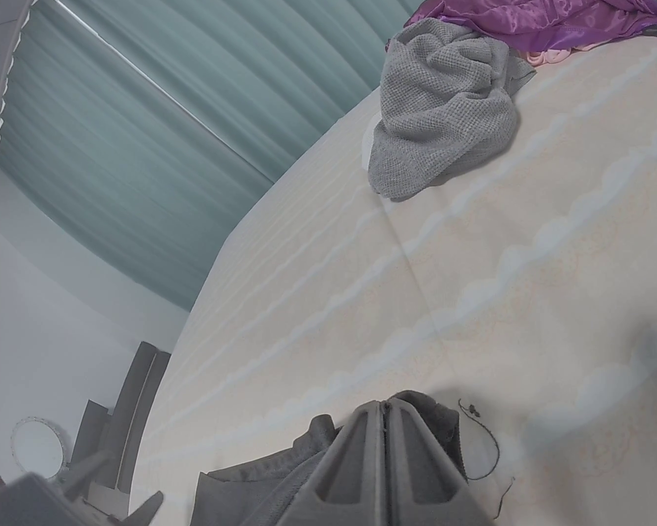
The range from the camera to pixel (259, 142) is 55.8 in.
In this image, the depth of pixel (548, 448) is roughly 2.3 in.
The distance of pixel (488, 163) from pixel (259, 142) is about 58.5 in.
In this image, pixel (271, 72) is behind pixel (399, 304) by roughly 39.5 in.
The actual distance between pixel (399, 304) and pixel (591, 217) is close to 5.1 in.
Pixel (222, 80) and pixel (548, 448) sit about 66.4 in from each other.
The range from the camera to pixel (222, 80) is 46.9 in.
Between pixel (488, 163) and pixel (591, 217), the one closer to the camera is pixel (591, 217).
